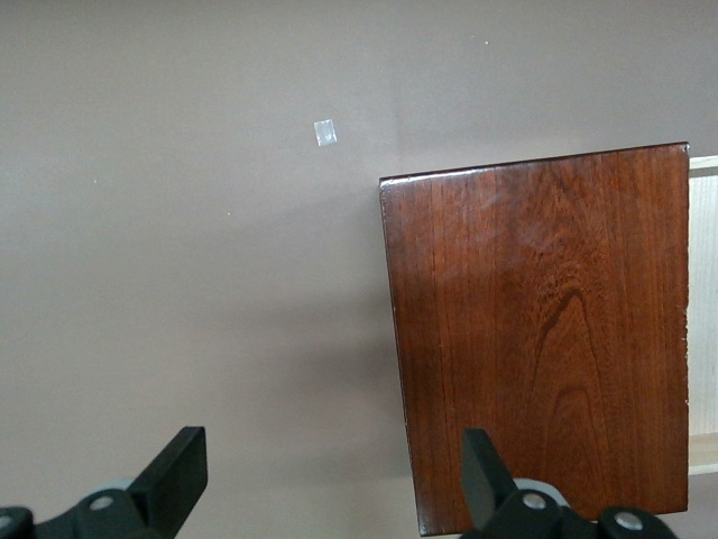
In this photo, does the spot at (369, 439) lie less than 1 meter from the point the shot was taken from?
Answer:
yes
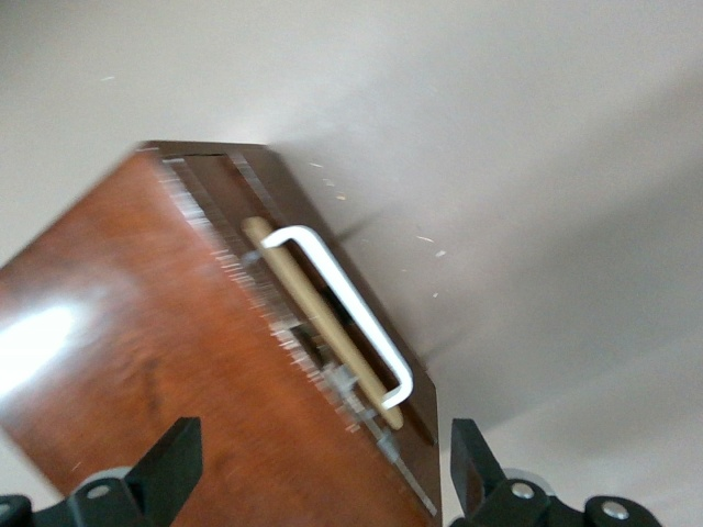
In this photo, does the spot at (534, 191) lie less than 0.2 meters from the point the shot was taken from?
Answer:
no
